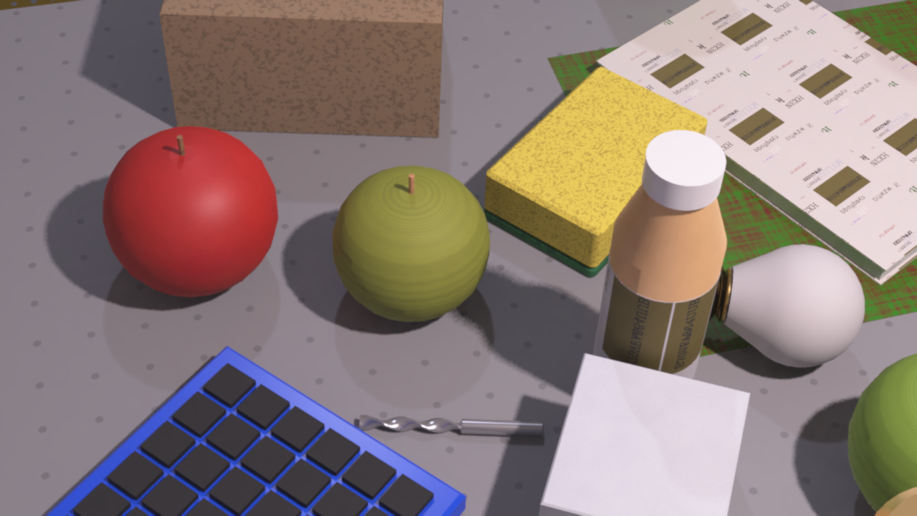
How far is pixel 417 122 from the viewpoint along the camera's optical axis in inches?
29.10

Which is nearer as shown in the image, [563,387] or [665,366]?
[665,366]

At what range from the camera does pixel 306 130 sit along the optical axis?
0.744m

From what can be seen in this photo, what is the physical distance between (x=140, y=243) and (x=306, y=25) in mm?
141

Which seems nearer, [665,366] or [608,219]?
[665,366]

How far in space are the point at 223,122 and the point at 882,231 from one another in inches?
13.16

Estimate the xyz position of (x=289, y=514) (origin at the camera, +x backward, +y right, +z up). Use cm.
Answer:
(-57.5, -6.8, -10.2)

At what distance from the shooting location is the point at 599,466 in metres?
0.557

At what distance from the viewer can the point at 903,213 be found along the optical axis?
27.74 inches

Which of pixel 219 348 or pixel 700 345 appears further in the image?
pixel 219 348

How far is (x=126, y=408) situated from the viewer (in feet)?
2.058

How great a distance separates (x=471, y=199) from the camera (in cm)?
64.1

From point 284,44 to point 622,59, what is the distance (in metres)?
0.188

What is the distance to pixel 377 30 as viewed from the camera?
0.694 meters

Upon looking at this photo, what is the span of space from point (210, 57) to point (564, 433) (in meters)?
0.274

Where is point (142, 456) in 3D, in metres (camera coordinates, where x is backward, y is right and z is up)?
(-0.591, -0.130, -0.081)

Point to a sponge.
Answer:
(581, 168)

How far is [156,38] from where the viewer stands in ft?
2.604
